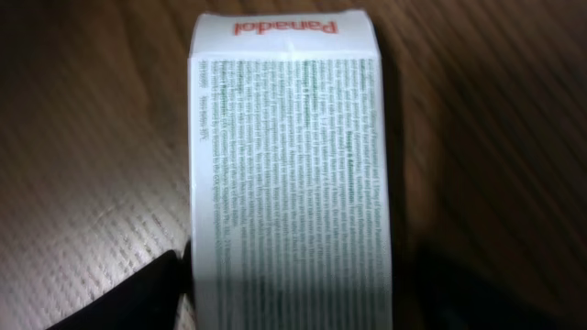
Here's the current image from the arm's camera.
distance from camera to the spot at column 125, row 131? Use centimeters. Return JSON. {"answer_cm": 10.5}
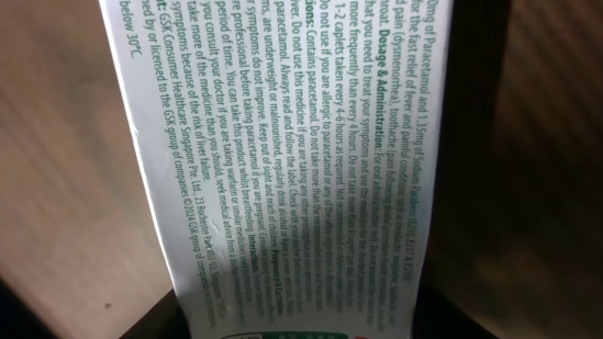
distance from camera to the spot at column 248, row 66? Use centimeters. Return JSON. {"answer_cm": 5.9}
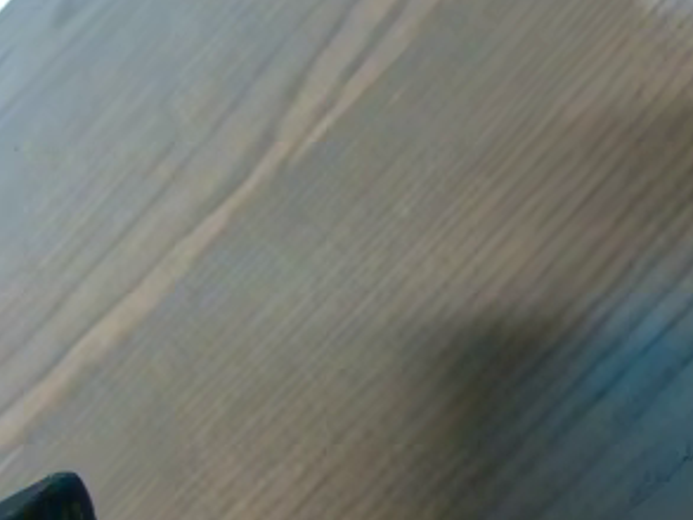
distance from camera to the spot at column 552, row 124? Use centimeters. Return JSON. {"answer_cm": 20.2}
